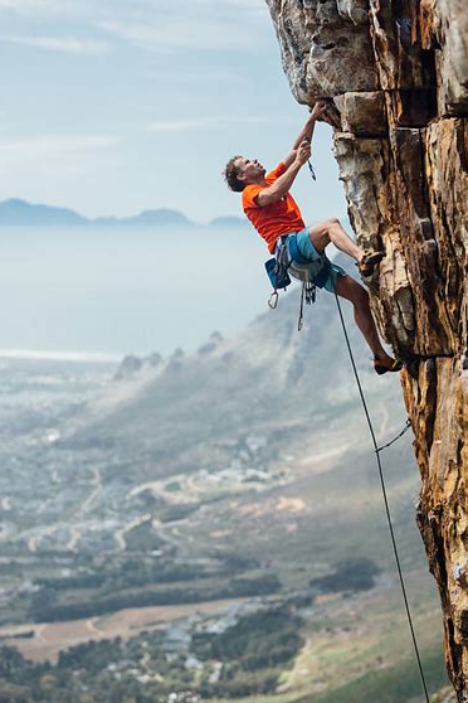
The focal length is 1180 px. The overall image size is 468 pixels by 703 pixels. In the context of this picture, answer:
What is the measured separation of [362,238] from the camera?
17.9m

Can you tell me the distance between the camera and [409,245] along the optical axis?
16931 millimetres

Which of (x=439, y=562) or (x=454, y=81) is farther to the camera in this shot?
(x=439, y=562)

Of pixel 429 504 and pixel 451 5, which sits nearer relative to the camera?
pixel 451 5

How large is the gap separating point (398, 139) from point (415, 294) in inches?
89.1

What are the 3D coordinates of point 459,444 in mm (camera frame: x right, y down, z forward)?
(3101, 1270, 16135)

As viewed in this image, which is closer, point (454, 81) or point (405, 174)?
point (454, 81)

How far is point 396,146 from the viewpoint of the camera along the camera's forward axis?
16.4m

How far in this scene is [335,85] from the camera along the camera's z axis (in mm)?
17743

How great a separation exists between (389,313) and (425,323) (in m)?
0.64

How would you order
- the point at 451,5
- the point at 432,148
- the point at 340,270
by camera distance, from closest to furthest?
the point at 451,5 → the point at 432,148 → the point at 340,270

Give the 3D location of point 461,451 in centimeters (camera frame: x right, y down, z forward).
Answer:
(312, 137, 1613)

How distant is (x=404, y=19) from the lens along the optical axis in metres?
15.9

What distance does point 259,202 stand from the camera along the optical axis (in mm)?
18394

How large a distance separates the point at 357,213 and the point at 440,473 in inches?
160

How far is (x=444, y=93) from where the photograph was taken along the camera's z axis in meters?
15.0

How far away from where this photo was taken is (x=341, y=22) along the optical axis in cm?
1770

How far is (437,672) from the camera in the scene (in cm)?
7795

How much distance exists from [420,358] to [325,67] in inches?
181

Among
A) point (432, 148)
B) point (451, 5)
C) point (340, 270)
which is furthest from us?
point (340, 270)

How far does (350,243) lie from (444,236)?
1.86 meters

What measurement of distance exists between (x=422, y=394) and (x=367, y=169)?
3.48 m

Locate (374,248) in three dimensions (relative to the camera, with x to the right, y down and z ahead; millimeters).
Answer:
(2118, -1548, 17779)
